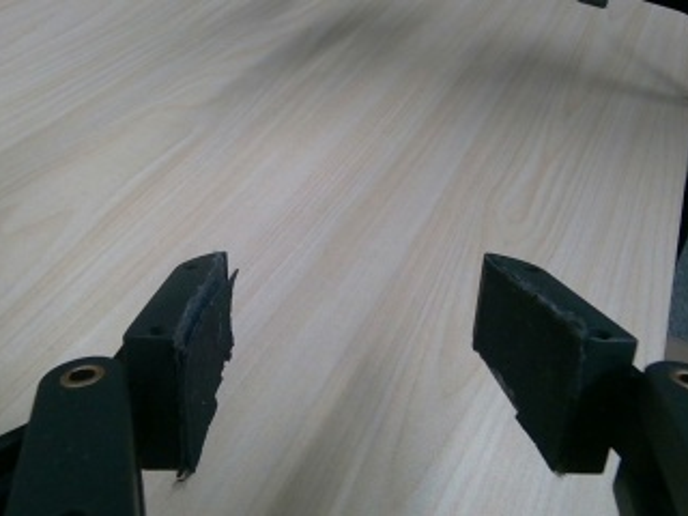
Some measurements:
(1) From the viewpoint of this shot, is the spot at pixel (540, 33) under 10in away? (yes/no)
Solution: no
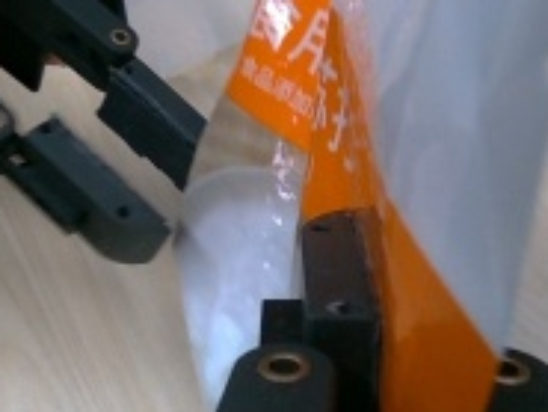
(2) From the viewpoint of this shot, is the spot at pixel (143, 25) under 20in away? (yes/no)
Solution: yes
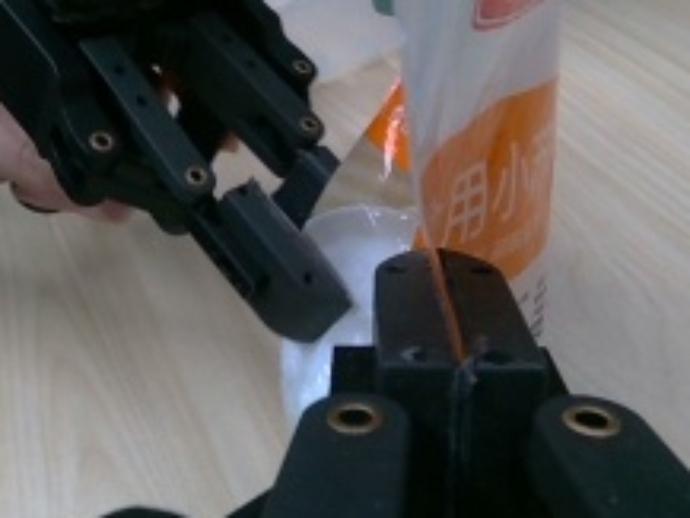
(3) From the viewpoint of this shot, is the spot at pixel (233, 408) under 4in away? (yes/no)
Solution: no
